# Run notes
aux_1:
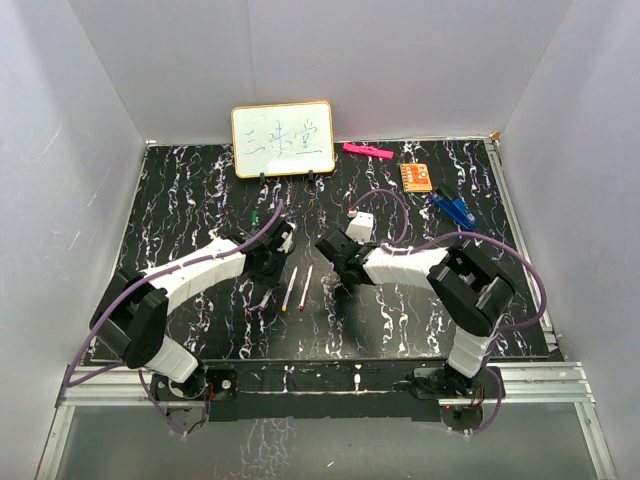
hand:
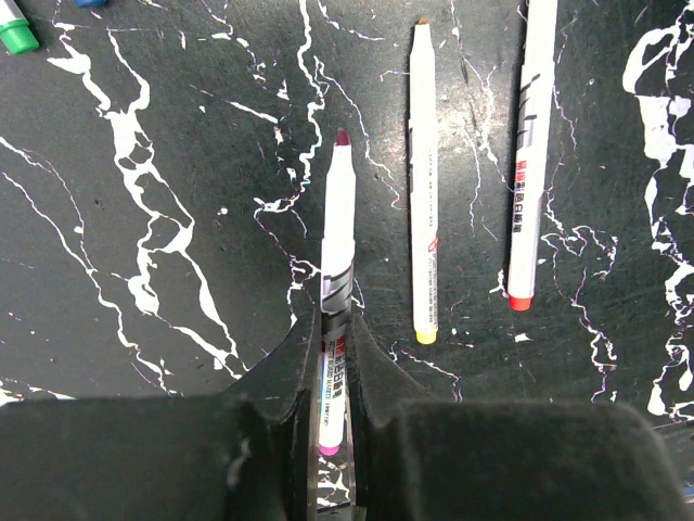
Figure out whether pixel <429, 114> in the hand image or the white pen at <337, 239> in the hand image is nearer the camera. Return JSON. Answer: {"value": "white pen at <337, 239> in the hand image"}
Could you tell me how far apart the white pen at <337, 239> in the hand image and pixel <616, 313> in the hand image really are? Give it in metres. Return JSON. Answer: {"value_m": 0.15}
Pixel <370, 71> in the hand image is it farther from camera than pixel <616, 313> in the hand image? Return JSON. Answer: {"value": false}
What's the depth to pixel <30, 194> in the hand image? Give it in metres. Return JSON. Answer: {"value_m": 0.16}
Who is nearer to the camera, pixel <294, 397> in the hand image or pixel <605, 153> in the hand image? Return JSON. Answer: {"value": "pixel <294, 397> in the hand image"}
